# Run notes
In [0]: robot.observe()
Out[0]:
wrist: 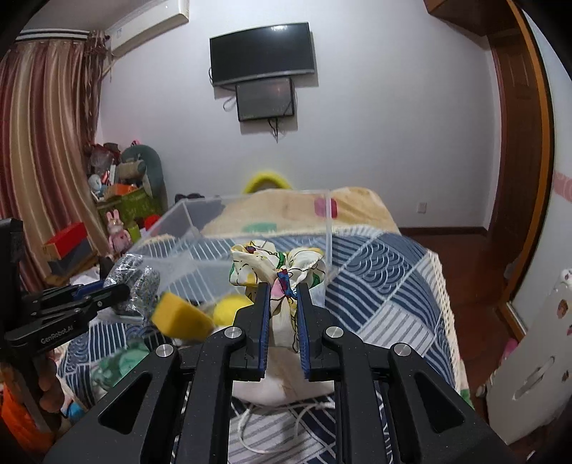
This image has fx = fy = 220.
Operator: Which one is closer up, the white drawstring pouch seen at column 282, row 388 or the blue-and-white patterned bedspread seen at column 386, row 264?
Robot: the white drawstring pouch
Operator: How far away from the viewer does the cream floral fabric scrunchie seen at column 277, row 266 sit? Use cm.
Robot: approximately 13.0 centimetres
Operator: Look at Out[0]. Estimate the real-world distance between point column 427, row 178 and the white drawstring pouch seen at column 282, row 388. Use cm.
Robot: approximately 185.1 centimetres
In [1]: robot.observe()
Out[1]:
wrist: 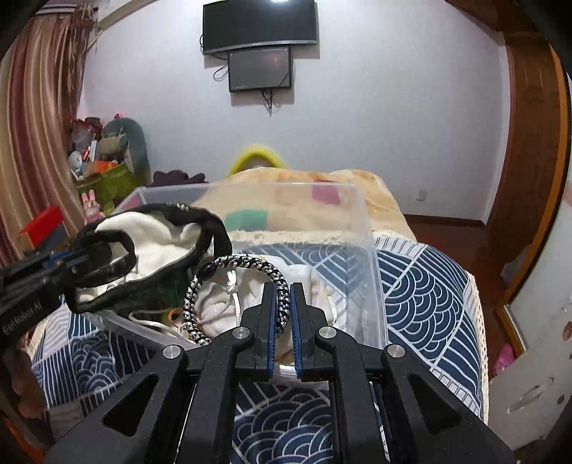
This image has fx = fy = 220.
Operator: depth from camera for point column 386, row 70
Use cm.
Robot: approximately 100.7 centimetres
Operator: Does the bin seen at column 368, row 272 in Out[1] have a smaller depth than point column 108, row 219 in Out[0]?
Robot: yes
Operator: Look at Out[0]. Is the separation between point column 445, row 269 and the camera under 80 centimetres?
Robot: no
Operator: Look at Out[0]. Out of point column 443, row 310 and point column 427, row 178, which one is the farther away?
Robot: point column 427, row 178
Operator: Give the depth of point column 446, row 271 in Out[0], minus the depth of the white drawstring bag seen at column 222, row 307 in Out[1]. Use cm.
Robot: 115.3 centimetres
